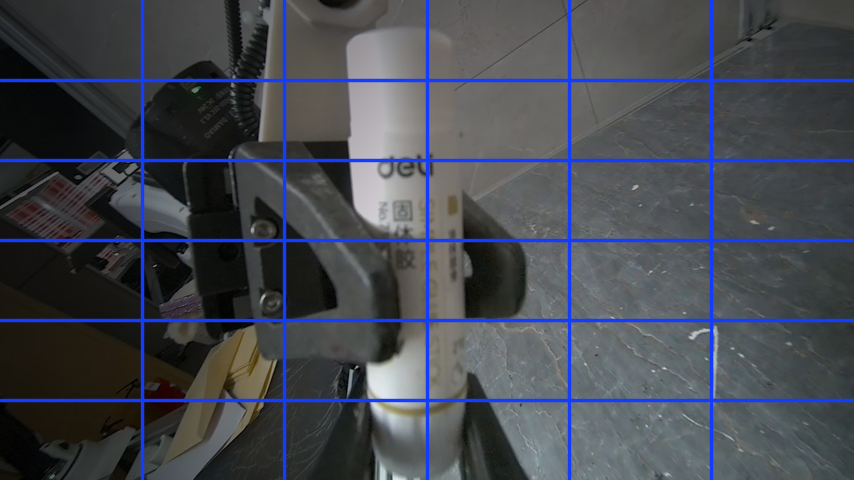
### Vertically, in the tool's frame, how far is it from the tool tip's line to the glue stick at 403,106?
7.6cm up

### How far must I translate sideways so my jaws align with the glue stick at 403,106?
0.2cm left

